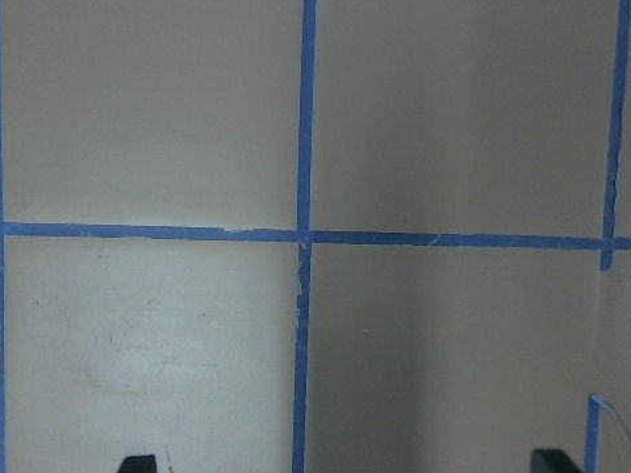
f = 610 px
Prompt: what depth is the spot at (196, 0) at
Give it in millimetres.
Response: About 464 mm.

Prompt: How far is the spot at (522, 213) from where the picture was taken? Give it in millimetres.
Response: About 490 mm.

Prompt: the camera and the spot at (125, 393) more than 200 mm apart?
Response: Yes.

